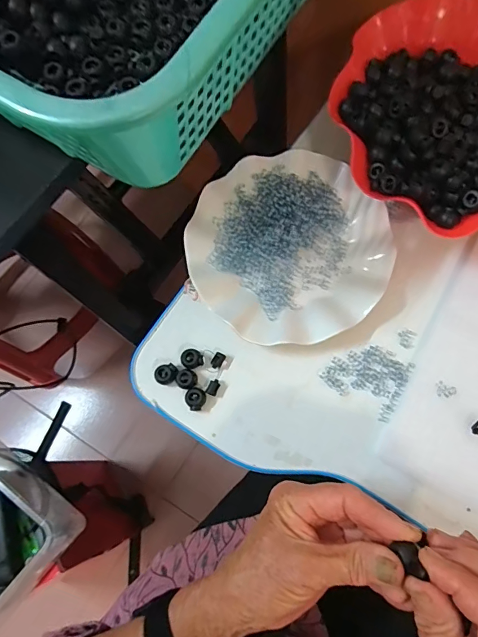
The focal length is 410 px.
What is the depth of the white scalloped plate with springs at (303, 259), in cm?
38.2
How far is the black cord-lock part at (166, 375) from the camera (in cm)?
36.5
